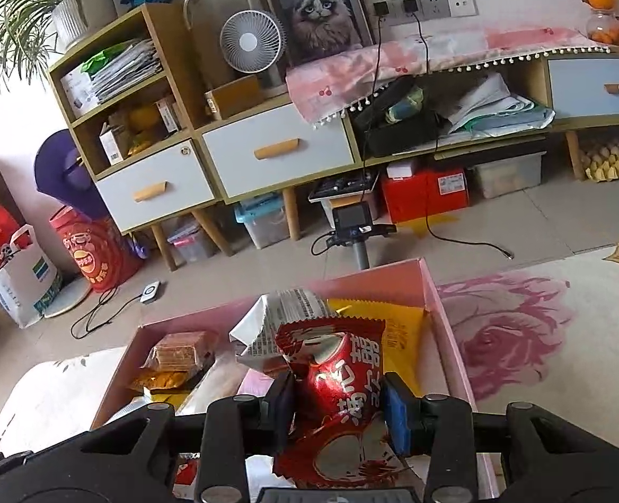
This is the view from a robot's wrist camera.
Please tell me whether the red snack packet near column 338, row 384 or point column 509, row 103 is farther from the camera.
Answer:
Point column 509, row 103
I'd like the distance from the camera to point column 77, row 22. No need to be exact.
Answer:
Approx. 86 centimetres
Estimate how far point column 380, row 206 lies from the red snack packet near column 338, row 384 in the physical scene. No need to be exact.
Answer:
Approx. 101 centimetres
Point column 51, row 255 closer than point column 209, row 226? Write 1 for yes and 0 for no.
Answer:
0
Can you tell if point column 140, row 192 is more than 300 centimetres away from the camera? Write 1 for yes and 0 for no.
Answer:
0
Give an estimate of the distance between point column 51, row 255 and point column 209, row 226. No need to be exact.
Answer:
Approx. 99 centimetres
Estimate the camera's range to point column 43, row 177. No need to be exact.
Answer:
Approx. 108 centimetres
